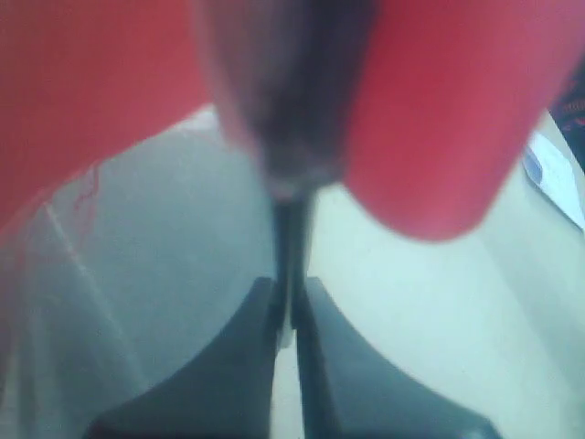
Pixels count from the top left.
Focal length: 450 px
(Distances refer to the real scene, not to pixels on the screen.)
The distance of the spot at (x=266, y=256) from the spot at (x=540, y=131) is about 0.513 m.
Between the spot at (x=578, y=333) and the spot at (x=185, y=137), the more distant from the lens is the spot at (x=578, y=333).
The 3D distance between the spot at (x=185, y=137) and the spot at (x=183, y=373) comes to 0.181 m.
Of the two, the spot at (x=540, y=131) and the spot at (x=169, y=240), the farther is the spot at (x=540, y=131).
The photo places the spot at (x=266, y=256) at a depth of 0.235 m.
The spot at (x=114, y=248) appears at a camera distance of 0.193 m.
